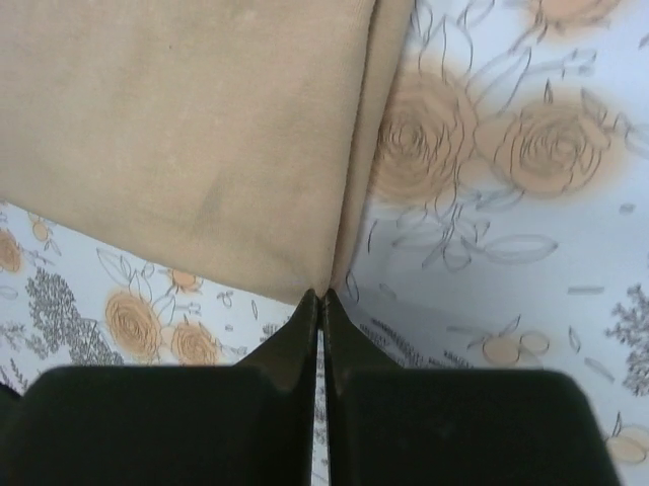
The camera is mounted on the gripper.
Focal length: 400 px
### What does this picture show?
A dark two-fingered gripper is at the corner of a folded tan cloth on a floral-patterned surface.

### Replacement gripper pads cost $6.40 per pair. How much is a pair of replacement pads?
$6.40 per pair

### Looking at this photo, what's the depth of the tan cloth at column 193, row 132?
about 14.8 centimeters

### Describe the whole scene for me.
A folded piece of plain tan fabric lies across the upper left, on a white surface printed with orange flowers and grey leaf outlines. Two dark gripper fingers come in from the bottom, with their tips together at the fabric's lower corner.

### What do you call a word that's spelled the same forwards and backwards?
It's called a palindrome.

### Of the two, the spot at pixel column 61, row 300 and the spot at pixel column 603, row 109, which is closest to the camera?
the spot at pixel column 603, row 109

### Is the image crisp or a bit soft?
It's a bit soft, with fine detail slightly blurred.

